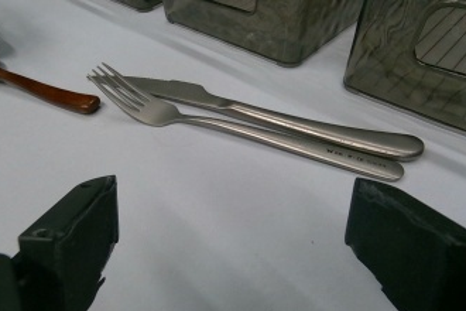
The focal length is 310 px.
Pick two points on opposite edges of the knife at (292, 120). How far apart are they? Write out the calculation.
Actual size ≈ 18.9 cm
Edge pixels: (132, 83), (423, 152)
Size in pixels = √((423 − 132)² + (152 − 83)²) = 299 px
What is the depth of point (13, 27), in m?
0.333
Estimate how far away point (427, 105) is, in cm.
17.0
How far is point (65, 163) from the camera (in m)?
0.186
